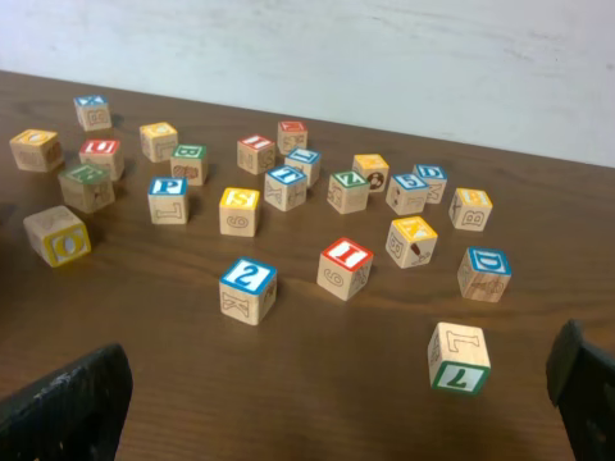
Query: Need depth of the block at (x=250, y=279) from the camera. Answer in a sentence.
Result: The block at (x=250, y=279) sits about 28 centimeters away.
Query: Estimate the camera's range to the yellow-faced cube at (x=55, y=229). Tell me briefly.
Result: Looks like 29 centimeters.
Query: Set the gripper width for the block at (x=250, y=279): how wide is it? Tell me briefly.
Result: Around 4 centimeters across.
